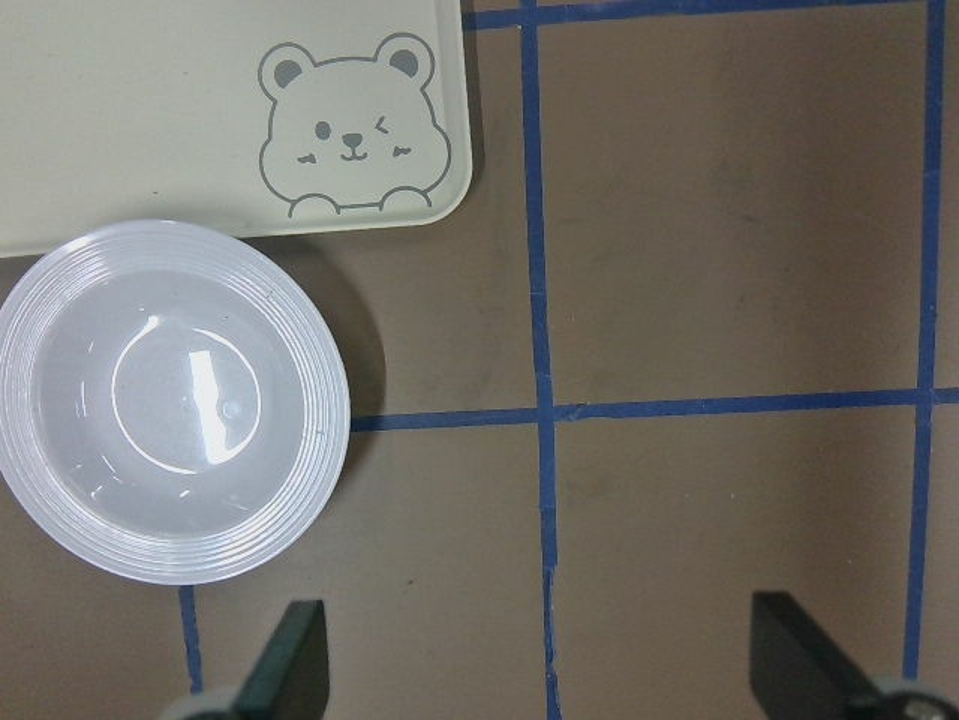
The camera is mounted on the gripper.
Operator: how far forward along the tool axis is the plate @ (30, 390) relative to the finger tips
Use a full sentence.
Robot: The fingertips would draw level with the plate @ (30, 390) after a forward move of 0.262 m.
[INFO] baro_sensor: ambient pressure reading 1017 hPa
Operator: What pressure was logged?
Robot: 1017 hPa
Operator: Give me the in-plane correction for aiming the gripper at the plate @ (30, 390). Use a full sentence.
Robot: Aiming the tool tip at the plate @ (30, 390) without moving forward requires 0.286 m left and 0.010 m up.
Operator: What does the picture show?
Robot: A round, translucent whitish dish and a cream tray with a winking bear drawing sit on a brown surface marked with a grid of blue lines, with dark gripper fingers at the bottom edge.
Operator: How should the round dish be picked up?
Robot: Grip it gently by the rim.
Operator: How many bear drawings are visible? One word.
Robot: One
